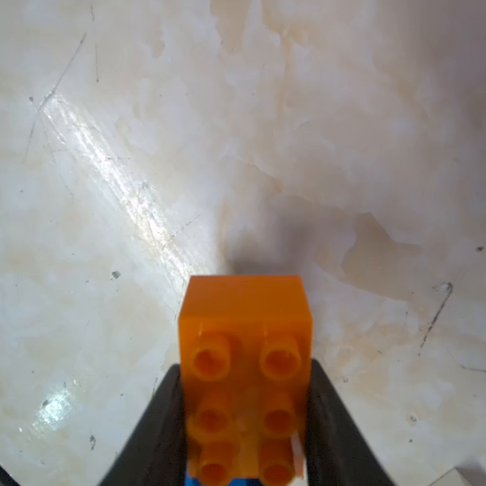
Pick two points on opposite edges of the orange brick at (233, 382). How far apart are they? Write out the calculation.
Real size ≈ 3.2 cm
Edge pixels: (182, 382), (308, 382)
Size in the image = 308 − 182 = 126 px
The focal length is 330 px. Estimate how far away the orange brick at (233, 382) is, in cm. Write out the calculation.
Distance = focal length × real size / size in the image = 330 × 3.2 / 126 = 8.4 cm
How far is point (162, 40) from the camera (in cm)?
12.4
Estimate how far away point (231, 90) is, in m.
0.13
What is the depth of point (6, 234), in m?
0.14
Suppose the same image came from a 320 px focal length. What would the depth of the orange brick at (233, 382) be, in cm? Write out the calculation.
Distance = focal length × real size / size in the image = 320 × 3.2 / 126 = 8.1 cm
